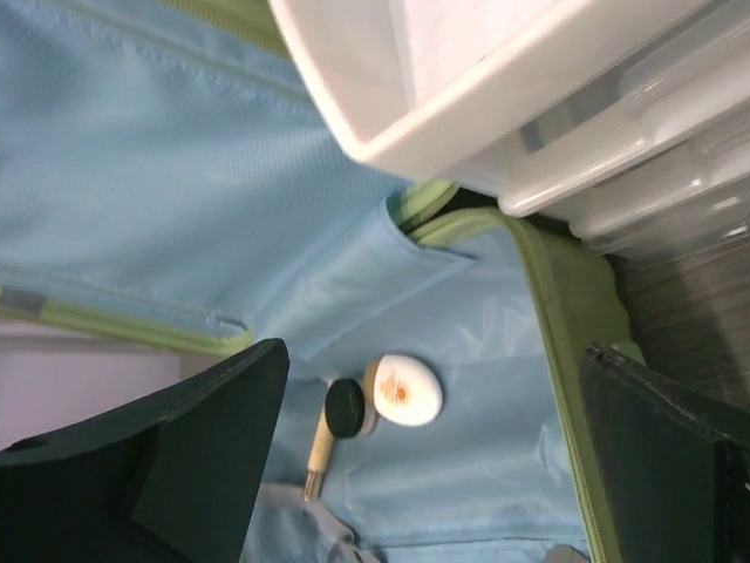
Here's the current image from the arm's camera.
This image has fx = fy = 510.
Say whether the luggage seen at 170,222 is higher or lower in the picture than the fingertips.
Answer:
higher
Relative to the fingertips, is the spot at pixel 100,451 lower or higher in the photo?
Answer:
lower
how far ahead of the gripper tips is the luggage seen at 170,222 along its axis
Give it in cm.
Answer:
about 18.0 centimeters
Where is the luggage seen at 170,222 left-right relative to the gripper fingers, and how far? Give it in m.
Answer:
0.184 meters left
